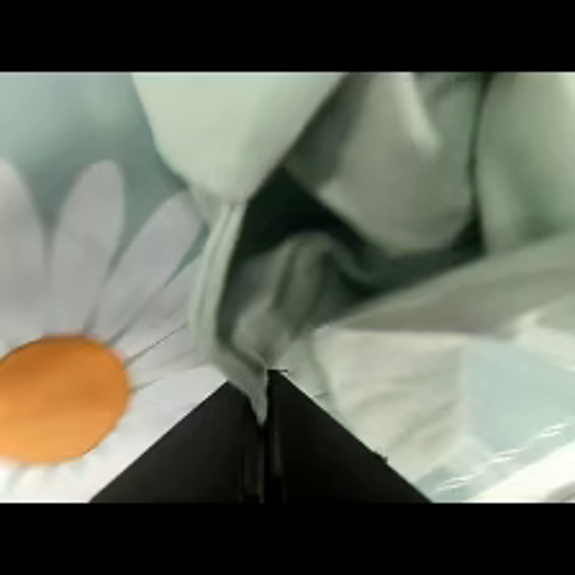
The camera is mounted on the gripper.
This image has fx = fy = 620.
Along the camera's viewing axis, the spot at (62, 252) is 12.9 centimetres out.
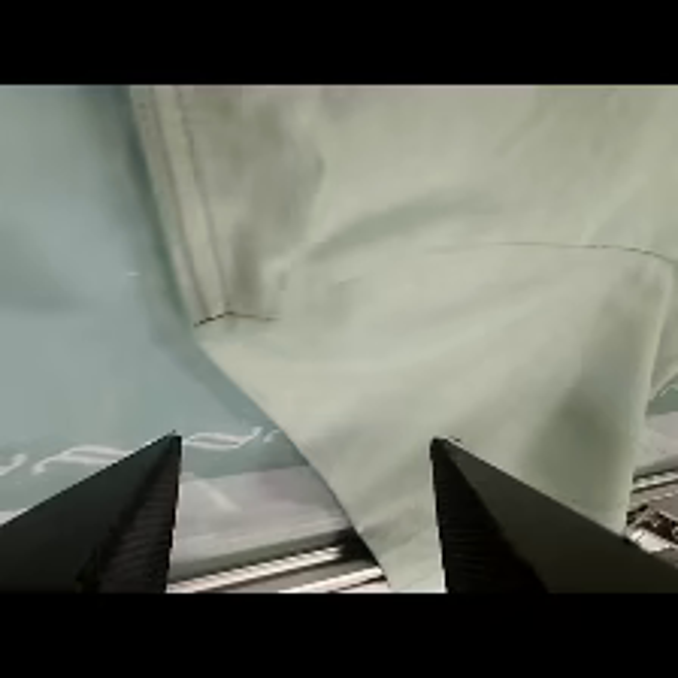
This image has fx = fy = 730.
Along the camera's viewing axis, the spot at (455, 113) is 18.2 centimetres out.
